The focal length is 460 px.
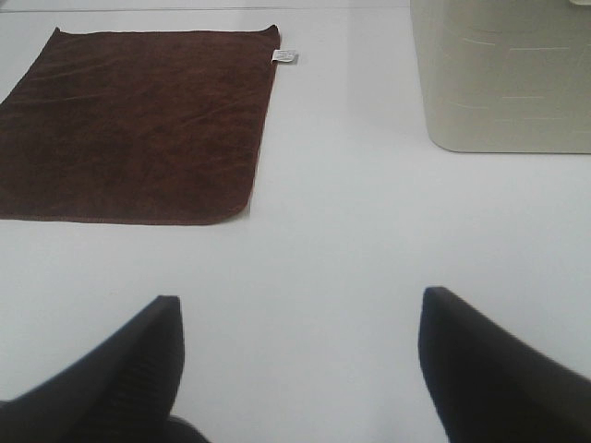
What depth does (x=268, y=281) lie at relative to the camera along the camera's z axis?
0.396 meters

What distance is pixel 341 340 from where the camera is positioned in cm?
35.9

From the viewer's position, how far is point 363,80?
0.564 metres

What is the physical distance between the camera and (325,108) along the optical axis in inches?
21.04

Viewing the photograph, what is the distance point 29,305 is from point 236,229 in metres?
0.185

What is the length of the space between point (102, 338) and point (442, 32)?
368 millimetres

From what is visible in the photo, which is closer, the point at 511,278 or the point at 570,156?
the point at 511,278

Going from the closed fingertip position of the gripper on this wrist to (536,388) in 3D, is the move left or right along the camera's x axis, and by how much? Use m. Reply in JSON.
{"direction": "right", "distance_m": 0.037}

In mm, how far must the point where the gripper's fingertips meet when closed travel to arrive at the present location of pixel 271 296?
271

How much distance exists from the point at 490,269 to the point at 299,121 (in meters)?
0.256

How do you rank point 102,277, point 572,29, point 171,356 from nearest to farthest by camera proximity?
point 171,356, point 572,29, point 102,277

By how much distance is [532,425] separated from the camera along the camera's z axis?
0.068 metres

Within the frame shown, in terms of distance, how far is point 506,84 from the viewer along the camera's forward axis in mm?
388

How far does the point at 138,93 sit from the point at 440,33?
1.176 feet

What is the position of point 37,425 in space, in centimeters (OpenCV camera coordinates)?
(-3.6, 3.1, 6.6)

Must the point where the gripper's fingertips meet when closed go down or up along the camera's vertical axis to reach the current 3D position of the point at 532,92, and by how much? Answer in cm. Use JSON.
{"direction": "up", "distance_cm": 12.6}

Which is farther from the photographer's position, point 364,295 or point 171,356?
point 364,295

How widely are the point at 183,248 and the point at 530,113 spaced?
1.094 ft

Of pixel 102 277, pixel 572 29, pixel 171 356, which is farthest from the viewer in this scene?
pixel 102 277

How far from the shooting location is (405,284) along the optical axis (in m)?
0.384

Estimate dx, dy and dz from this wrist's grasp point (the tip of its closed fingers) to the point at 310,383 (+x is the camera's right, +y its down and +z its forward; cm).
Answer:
(1.1, 9.9, 21.9)

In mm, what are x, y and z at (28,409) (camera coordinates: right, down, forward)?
(-41, 31, 71)

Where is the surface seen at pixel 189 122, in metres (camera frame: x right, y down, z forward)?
(-0.121, -0.096, 0.530)

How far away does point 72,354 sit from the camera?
365 mm

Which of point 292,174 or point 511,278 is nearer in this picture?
point 511,278

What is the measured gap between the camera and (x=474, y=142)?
0.452m

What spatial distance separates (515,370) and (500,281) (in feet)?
1.075
